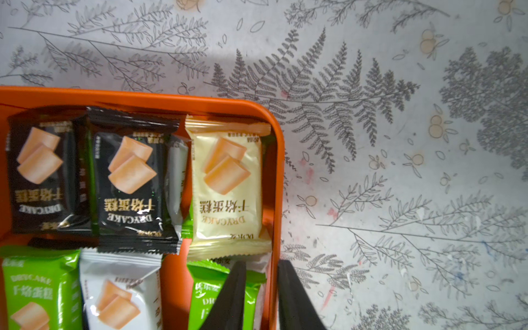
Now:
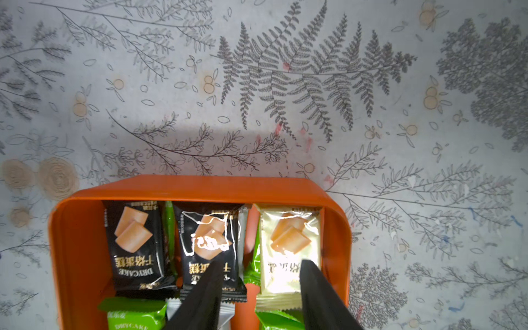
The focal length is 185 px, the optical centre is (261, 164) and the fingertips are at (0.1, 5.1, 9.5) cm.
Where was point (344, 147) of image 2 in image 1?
[348, 178]
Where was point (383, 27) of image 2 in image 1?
[384, 55]
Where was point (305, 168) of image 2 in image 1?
[307, 201]
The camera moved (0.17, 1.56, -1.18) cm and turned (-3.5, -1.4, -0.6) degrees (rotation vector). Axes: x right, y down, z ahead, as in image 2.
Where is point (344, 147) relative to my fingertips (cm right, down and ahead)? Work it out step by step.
Match in image 1: (348, 178)
Lens distortion: small, but non-square pixels can throw off triangulation
Depth by eye ≈ 15.7 cm
Right of the camera = (x − centre x) × depth / focal length = (344 − 261) × 15.7 / 185 = 7.0 cm
Down from the camera = (y − centre y) × depth / focal length = (147 − 164) × 15.7 / 185 = -1.4 cm
Offset = (right, down, depth) − fingertips = (7.0, -1.4, 15.7) − (0.1, 5.1, 9.5) = (6.9, -6.5, 6.2) cm
Between the fingers? no
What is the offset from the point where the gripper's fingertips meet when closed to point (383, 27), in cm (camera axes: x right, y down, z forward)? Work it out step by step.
Match in image 1: (384, 55)
Lens distortion: small
With the camera's turn undone = (384, 55) rotated by (3.5, 1.4, 0.6) degrees = (397, 39)
Disparity in x = 397 − 383 = 14 px
Pixels from centre = 397 − 261 = 136 px
Depth = (focal length × move right − pixels from centre × move ahead) / disparity = (185 × 0.17 − 136 × (-1.18)) / 14 = (31.45 − (-160.48)) / 14 = 191.93 / 14 = 13.7 cm
Right of the camera ≈ 9.1 cm
Down from the camera ≈ -9.5 cm
Offset = (right, down, depth) − fingertips = (9.1, -9.5, 13.7) − (0.1, 5.1, 9.5) = (9.0, -14.6, 4.2) cm
Between the fingers? no
